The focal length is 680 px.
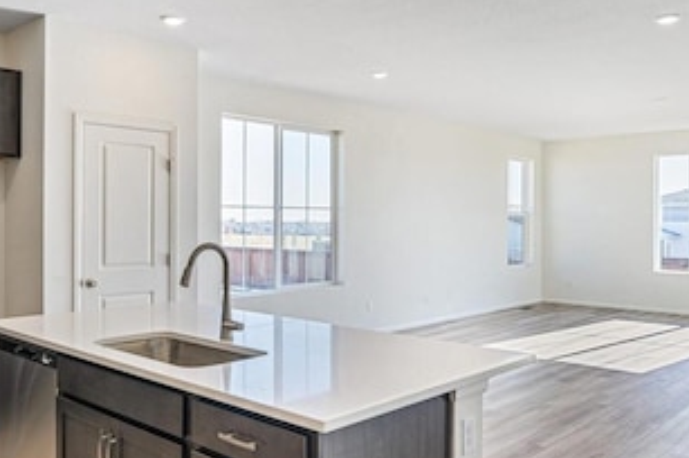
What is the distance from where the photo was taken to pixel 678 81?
627 centimetres

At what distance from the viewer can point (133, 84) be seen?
4.67 m

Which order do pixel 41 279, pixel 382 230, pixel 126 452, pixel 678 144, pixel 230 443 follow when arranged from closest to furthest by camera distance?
pixel 230 443 → pixel 126 452 → pixel 41 279 → pixel 382 230 → pixel 678 144

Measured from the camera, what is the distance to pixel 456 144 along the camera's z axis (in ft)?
29.5

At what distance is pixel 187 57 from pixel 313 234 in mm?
2678

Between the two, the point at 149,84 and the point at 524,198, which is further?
the point at 524,198

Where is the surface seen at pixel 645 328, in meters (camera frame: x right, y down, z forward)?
(3.58, 1.19, 8.49)

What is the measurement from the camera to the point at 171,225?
4903 mm

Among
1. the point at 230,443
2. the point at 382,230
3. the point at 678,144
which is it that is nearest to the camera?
the point at 230,443

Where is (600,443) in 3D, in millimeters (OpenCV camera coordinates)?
(1517, 1279, 4224)

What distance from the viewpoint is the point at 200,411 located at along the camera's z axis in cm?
201

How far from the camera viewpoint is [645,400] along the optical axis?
520 centimetres

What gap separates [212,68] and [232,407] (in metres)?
4.28

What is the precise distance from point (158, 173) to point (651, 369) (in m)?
4.60

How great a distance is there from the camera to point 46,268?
166 inches

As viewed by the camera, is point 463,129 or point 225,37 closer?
point 225,37

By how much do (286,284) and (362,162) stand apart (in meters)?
1.66

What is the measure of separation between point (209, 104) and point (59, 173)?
6.56 feet

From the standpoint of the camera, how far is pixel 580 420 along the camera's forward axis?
4656mm

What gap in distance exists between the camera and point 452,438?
83.2 inches

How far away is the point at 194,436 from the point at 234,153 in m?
4.57

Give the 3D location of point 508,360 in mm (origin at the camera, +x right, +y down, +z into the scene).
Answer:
(532, 430, 2295)
